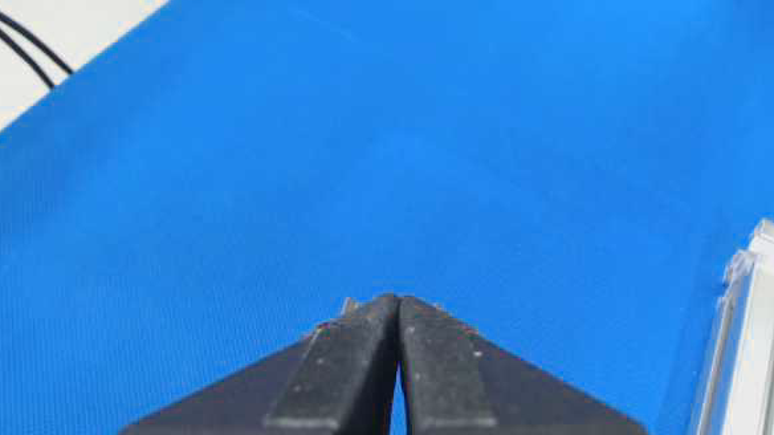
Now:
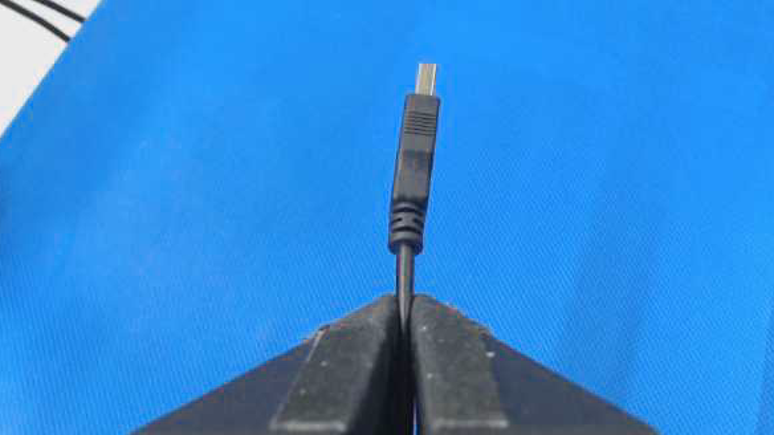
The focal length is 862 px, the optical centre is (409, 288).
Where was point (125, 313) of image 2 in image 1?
[56, 329]
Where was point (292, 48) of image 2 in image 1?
[261, 132]
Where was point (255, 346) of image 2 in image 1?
[176, 381]
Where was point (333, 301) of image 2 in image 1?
[258, 354]
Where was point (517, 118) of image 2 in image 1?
[453, 230]
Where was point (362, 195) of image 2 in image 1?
[302, 267]
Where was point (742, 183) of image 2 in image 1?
[642, 321]
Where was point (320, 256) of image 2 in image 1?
[253, 312]
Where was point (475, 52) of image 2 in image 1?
[424, 168]
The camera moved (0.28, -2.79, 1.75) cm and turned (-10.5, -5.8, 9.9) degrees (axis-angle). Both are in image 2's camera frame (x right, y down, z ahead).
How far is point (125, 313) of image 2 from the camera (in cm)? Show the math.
Same point in image 1: (56, 329)
Lens distortion: small
Without the rotation = (56, 329) rotated by (10.5, 5.8, -9.9) degrees = (152, 223)
Shift in y = 223 - 313 = -90 px
Pixels from centre = 223 - 288 = -65 px
Depth = (focal length × move down - pixels from centre × move ahead) / shift = (862 × (-2.79) - (-65) × 1.75) / (-90) = (-2404.98 - (-113.75)) / (-90) = -2291.23 / (-90) = 25.5 cm
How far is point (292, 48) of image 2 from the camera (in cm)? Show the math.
Same point in image 1: (261, 132)
Lens distortion: small
Without the rotation = (261, 132) rotated by (10.5, 5.8, -9.9) degrees = (305, -13)
Shift in y = -13 - 48 = -61 px
Pixels from centre = -13 - 288 = -301 px
Depth = (focal length × move down - pixels from centre × move ahead) / shift = (862 × (-2.79) - (-301) × 1.75) / (-61) = (-2404.98 - (-526.75)) / (-61) = -1878.23 / (-61) = 30.8 cm
